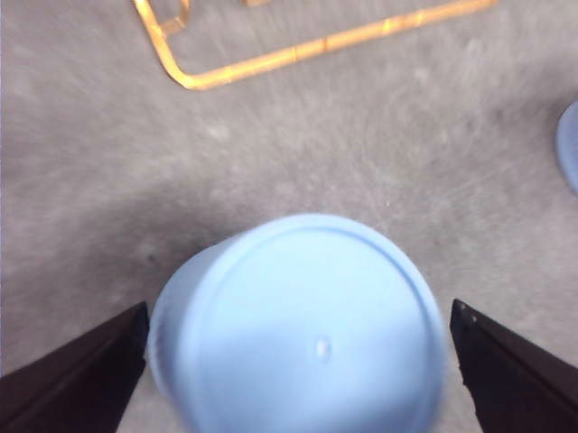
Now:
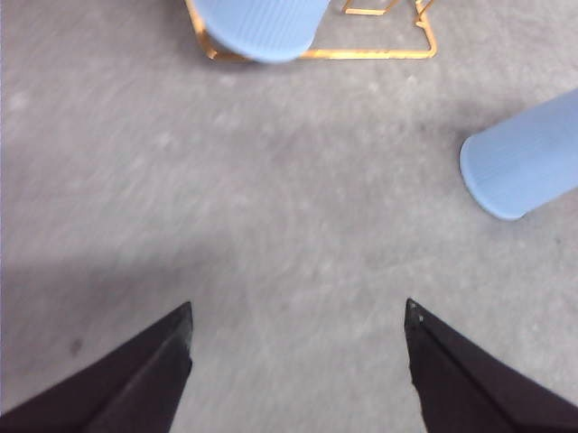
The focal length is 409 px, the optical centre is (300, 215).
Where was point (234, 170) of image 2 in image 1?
hidden
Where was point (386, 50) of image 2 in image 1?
[430, 10]
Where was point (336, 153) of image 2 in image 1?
[384, 194]
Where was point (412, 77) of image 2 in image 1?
[473, 41]
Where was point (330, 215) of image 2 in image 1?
hidden
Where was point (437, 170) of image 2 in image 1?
[528, 176]
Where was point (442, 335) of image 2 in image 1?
on the gripper
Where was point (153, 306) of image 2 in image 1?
out of view
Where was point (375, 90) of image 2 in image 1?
[425, 79]
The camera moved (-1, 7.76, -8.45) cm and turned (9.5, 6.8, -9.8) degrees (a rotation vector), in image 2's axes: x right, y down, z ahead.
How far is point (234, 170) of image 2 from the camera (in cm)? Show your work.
Same point in image 1: hidden, so can't triangulate
Depth ≈ 26.9 cm
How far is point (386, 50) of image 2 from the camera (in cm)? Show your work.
Same point in image 1: (430, 10)
Lens distortion: small
With the camera's turn undone = (430, 10) rotated by (-9.5, -6.8, 9.8) degrees = (397, 112)
Parallax in y = 112 - 50 = 62 px
Pixels from centre = 112 - 215 = -103 px
Depth = (focal length × move down - pixels from centre × move ahead) / parallax = (409 × 7.76 - (-103) × (-8.45)) / 62 = (3173.84 - 870.35) / 62 = 2303.49 / 62 = 37.2 cm
